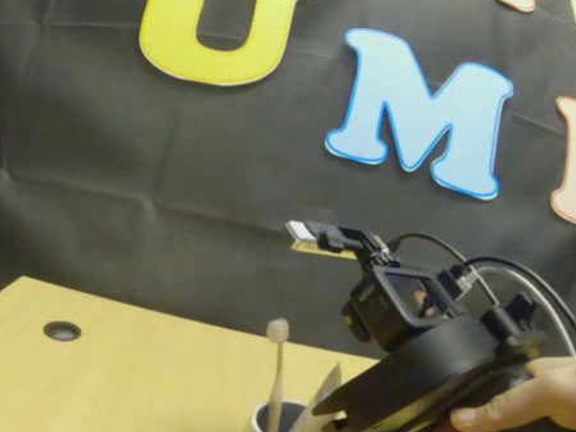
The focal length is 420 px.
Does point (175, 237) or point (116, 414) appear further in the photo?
point (175, 237)

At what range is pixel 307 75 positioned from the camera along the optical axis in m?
0.895

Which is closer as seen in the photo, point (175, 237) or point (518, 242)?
point (175, 237)

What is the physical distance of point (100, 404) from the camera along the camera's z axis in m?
0.404

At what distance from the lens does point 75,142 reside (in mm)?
811

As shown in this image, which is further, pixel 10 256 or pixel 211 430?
pixel 10 256

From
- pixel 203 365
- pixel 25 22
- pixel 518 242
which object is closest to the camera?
pixel 203 365

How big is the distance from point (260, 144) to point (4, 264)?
2.221ft

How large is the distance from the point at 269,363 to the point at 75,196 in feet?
1.885

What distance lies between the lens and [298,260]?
0.899m

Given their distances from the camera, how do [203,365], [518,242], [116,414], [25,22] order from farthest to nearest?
[518,242]
[25,22]
[203,365]
[116,414]

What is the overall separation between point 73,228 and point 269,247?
0.436 metres

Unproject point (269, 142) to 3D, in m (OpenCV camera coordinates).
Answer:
(-0.035, -0.182, 0.887)

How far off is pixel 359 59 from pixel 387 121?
0.174 m

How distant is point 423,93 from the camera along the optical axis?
920 millimetres

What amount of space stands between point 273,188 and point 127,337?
0.468 meters

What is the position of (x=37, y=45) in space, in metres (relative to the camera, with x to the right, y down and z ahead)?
(-0.556, -0.500, 0.785)

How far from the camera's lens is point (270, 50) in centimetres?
89.1

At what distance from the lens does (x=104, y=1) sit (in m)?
0.817

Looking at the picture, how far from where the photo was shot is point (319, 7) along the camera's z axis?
35.30 inches

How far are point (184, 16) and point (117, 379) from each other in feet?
2.904

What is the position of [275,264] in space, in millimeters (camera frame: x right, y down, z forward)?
(-25, 118, 893)

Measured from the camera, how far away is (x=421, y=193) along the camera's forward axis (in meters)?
0.934
